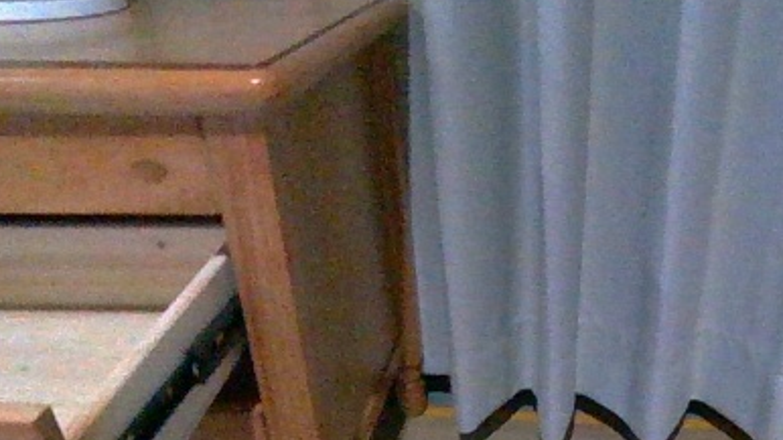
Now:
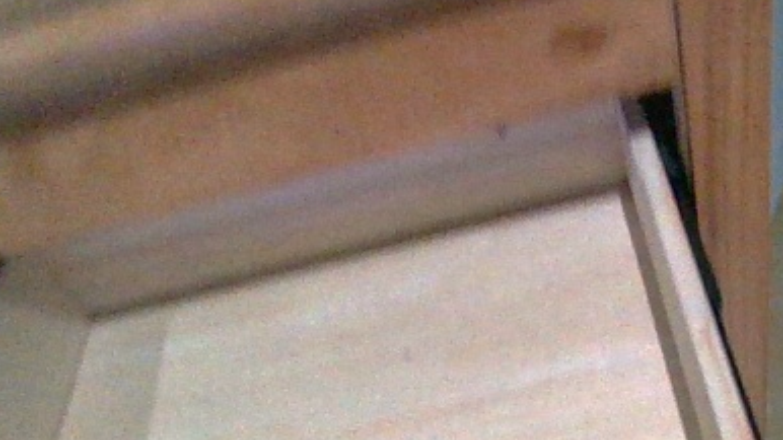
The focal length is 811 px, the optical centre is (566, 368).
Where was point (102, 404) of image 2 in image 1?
hidden
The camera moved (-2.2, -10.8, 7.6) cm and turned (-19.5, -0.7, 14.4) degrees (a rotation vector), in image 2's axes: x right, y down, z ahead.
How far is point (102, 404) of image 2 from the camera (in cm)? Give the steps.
In image 1: hidden, so can't triangulate
Estimated depth ≈ 44.2 cm
